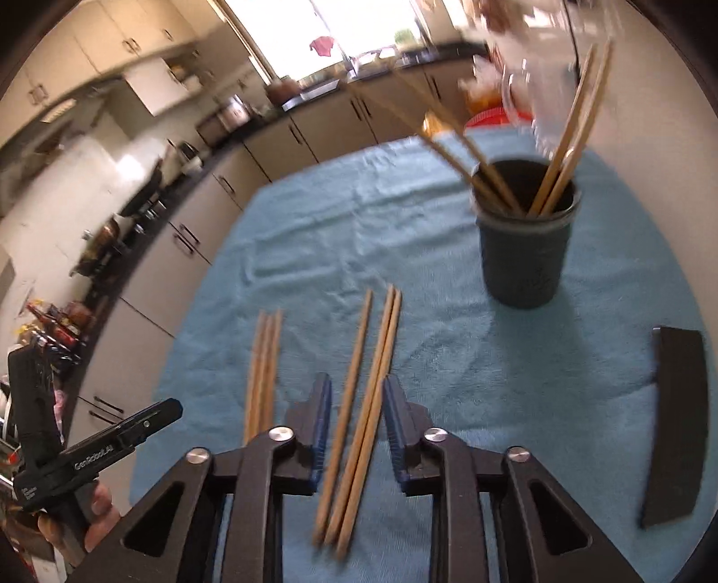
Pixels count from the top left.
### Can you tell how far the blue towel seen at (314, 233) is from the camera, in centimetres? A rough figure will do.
It's 38 centimetres away.

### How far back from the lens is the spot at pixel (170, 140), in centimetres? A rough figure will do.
Approximately 134 centimetres.

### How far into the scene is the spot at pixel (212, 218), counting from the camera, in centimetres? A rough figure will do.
Approximately 115 centimetres.

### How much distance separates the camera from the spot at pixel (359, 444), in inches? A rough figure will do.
Estimated at 7 inches.

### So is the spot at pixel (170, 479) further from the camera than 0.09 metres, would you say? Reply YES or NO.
NO.

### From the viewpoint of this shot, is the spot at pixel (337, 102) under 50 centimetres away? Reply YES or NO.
NO.

